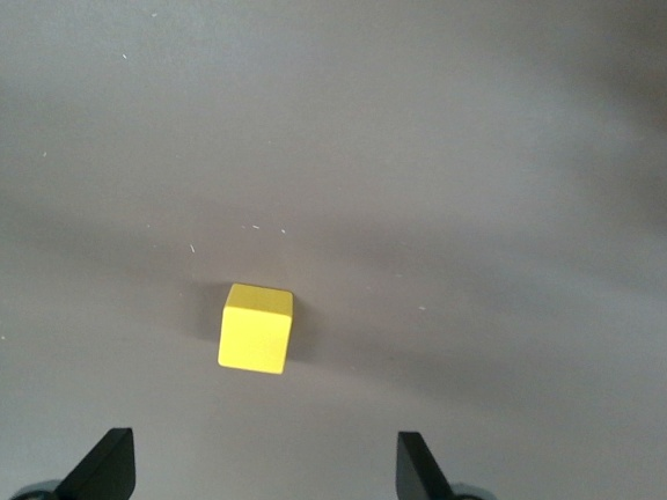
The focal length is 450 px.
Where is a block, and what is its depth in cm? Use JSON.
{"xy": [258, 313], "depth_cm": 32.4}
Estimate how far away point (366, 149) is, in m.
0.327
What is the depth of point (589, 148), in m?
0.323
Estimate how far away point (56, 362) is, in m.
0.397
